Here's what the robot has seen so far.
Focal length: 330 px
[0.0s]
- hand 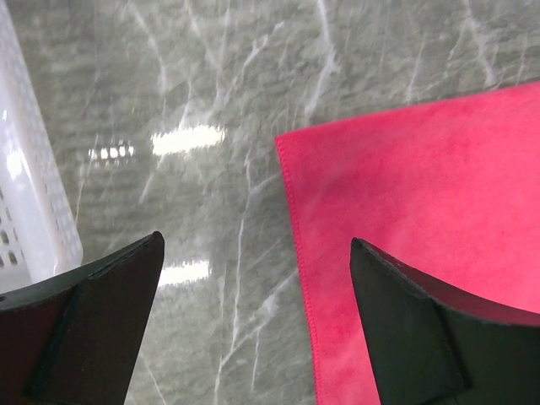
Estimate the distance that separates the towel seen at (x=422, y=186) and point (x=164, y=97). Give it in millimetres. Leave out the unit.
209
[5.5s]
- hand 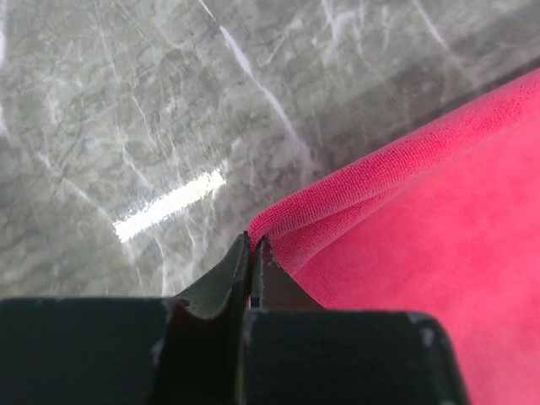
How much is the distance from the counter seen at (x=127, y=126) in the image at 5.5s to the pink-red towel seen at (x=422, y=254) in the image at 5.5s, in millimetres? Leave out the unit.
200
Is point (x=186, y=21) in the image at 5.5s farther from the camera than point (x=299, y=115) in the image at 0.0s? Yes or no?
no
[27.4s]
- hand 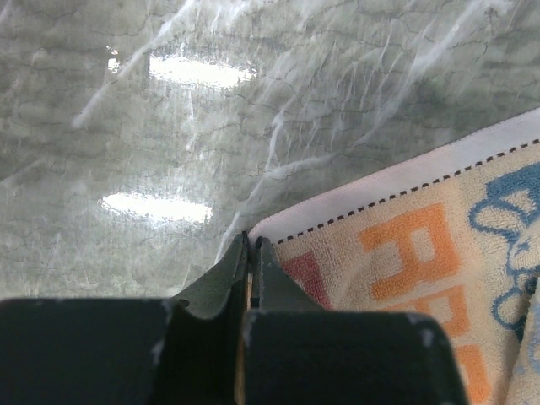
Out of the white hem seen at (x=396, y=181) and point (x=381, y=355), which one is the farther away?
white hem seen at (x=396, y=181)
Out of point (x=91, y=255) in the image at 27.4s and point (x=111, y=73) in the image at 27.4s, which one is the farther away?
point (x=91, y=255) in the image at 27.4s
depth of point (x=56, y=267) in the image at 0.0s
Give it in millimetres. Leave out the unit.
147
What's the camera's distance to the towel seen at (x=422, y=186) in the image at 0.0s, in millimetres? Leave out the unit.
262
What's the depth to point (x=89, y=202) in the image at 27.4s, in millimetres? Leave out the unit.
148
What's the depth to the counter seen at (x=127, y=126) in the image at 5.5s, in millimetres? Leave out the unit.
196
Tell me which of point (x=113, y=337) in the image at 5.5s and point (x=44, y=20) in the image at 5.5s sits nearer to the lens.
point (x=113, y=337) in the image at 5.5s
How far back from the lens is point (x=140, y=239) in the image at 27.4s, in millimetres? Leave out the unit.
153
